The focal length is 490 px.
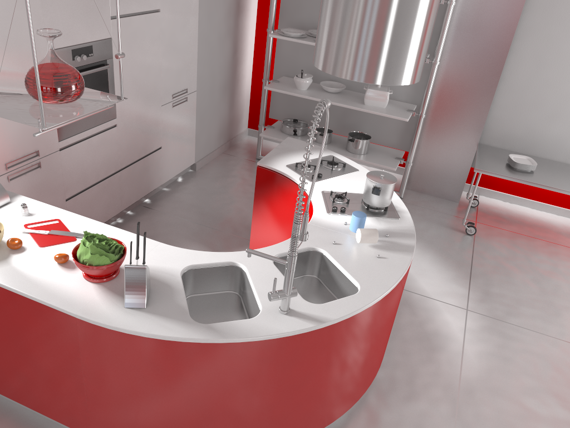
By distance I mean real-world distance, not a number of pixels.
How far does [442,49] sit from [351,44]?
2238 millimetres

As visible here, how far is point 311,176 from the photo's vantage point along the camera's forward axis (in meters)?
3.36

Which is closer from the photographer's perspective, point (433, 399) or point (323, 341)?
point (323, 341)

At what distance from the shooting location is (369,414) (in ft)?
9.20

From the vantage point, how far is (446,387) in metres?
3.05

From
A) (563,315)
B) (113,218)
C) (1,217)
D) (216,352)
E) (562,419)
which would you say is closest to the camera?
(216,352)

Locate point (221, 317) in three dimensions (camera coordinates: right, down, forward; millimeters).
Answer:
(-303, 490, 2344)

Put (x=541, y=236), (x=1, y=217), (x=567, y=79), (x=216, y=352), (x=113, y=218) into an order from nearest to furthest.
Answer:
(x=216, y=352), (x=1, y=217), (x=113, y=218), (x=567, y=79), (x=541, y=236)

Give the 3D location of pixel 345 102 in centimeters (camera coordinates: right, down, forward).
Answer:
(59, -109, 484)

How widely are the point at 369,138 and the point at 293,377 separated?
3.40 metres

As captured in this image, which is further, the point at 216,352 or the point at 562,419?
the point at 562,419

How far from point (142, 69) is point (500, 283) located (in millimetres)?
3385

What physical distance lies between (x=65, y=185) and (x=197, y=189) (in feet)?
5.15

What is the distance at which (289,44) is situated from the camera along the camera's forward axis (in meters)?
5.30

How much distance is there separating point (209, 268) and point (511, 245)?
3353 mm

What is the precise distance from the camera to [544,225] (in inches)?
200

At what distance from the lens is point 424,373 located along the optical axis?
3.12 meters

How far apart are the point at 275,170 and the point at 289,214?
0.32 metres

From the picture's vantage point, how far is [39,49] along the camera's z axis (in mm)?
2948

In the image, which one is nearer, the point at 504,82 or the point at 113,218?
the point at 113,218

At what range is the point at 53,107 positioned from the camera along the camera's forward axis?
189cm

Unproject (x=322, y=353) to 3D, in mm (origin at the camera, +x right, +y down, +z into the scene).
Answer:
(166, 627, 2219)

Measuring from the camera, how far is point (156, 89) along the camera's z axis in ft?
13.7
